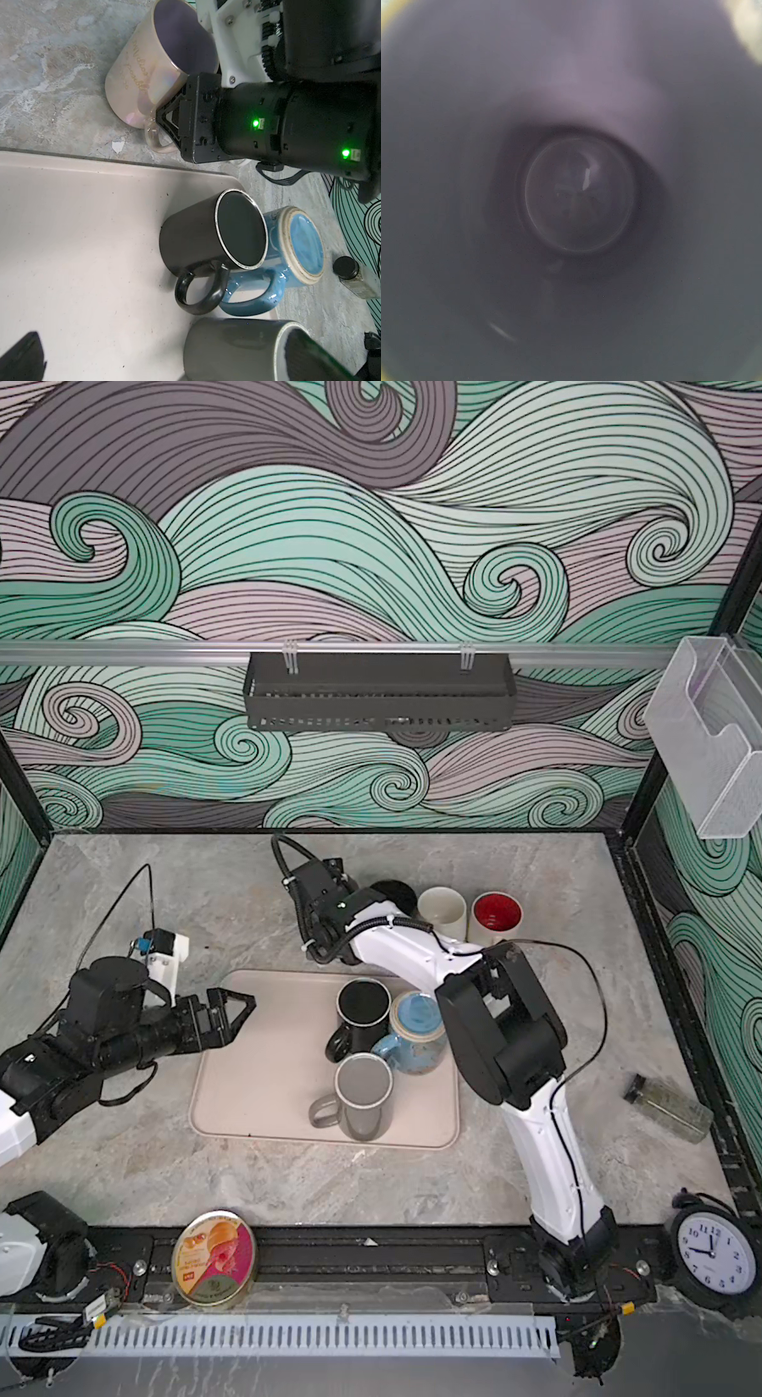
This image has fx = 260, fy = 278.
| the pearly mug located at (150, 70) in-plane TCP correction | 1 in to the left; 3 in up |
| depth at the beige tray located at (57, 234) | 10 in |
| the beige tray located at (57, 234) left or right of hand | left |
